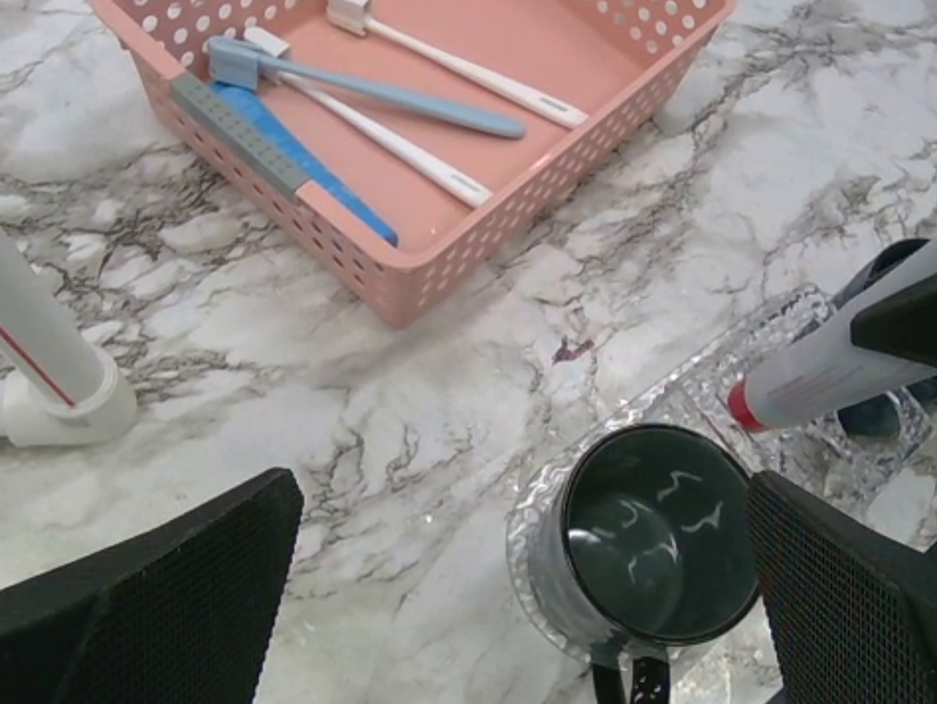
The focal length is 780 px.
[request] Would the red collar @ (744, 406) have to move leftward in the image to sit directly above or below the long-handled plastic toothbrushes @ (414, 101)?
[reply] Yes.
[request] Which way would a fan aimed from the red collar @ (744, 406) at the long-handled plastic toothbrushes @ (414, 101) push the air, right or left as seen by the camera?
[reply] Left.
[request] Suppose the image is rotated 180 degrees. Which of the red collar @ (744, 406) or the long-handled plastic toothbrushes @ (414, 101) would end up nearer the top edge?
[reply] The red collar.
